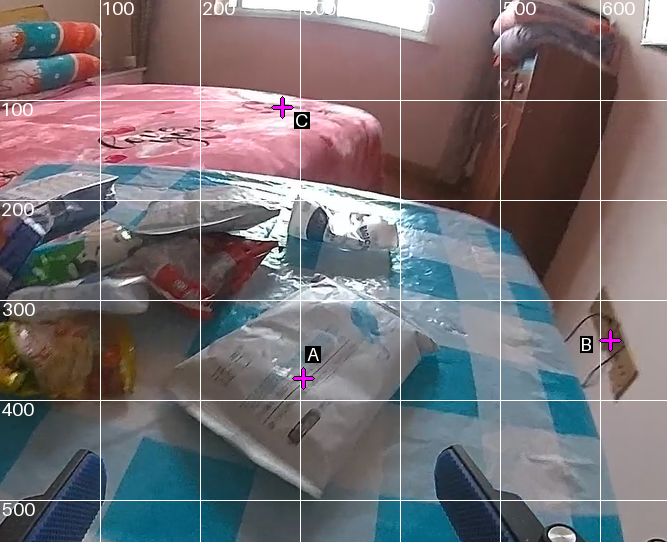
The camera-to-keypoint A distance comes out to 0.189 metres.
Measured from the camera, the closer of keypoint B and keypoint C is keypoint B.
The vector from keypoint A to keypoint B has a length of 0.942 metres.
